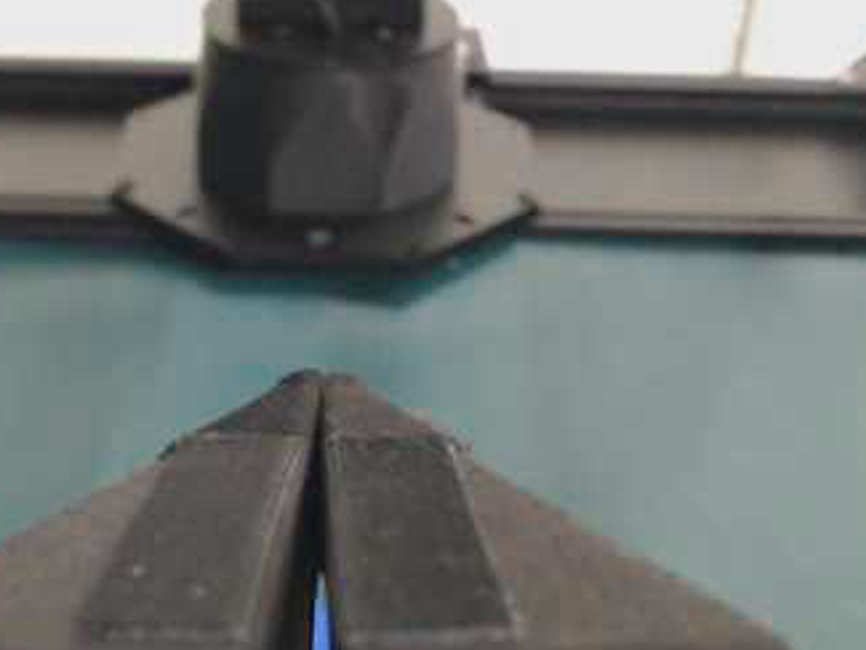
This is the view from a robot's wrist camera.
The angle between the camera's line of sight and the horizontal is 30 degrees.
